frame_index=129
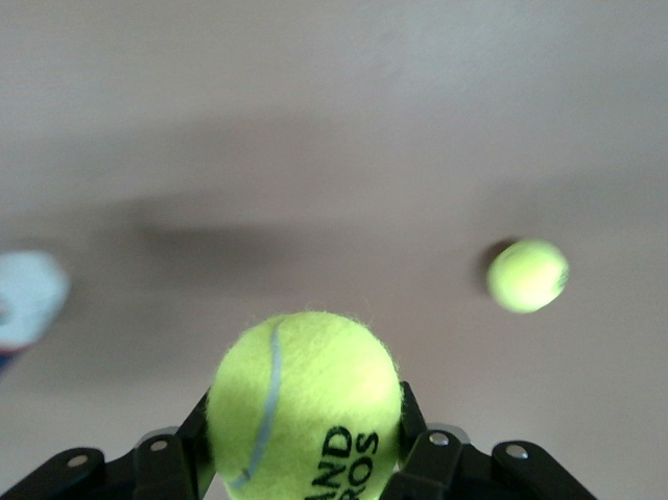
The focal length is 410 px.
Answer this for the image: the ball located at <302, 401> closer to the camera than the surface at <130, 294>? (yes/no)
yes
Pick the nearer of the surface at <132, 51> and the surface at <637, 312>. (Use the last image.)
the surface at <132, 51>
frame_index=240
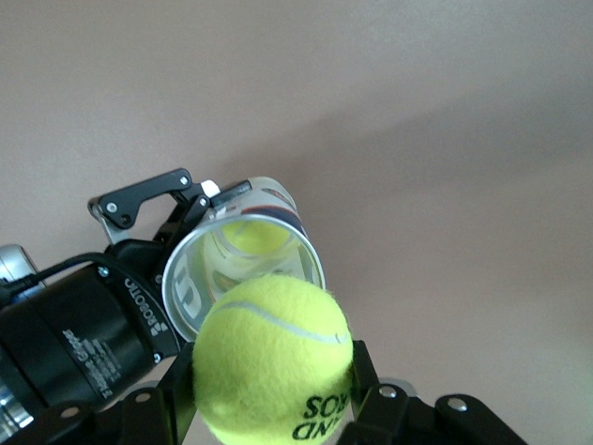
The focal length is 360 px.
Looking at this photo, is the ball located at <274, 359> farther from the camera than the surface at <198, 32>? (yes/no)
no
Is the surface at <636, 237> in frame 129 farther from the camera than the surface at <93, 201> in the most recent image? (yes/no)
yes
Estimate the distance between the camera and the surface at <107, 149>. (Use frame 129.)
about 15.1 inches
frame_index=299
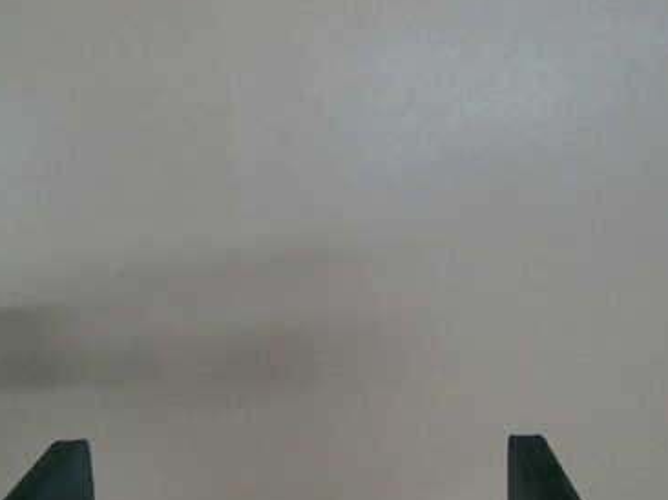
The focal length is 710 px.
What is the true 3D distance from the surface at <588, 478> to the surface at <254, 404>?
about 12.3 inches
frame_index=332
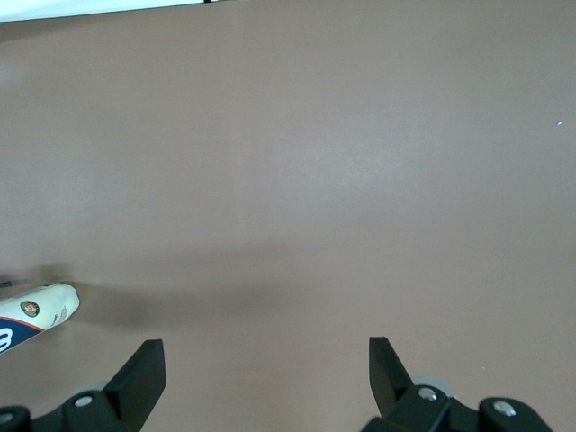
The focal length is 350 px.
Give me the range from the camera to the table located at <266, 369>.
about 25.5 inches
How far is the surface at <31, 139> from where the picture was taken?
about 25.1 inches
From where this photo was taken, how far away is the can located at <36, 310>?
about 20.9 inches
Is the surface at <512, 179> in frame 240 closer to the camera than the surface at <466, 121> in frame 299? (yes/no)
yes
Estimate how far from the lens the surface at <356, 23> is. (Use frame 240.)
about 14.1 inches
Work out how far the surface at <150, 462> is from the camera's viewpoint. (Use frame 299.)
about 26.4 inches
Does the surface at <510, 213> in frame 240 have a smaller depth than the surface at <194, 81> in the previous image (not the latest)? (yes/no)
yes
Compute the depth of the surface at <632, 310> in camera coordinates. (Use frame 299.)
about 24.9 inches
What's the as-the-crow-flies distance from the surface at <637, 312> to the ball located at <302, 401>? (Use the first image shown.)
about 20.4 inches
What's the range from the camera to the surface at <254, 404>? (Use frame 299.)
about 26.0 inches
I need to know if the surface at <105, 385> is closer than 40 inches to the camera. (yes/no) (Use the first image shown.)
yes
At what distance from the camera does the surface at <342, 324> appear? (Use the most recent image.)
about 25.2 inches
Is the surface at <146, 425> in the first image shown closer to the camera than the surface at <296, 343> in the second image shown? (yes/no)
no
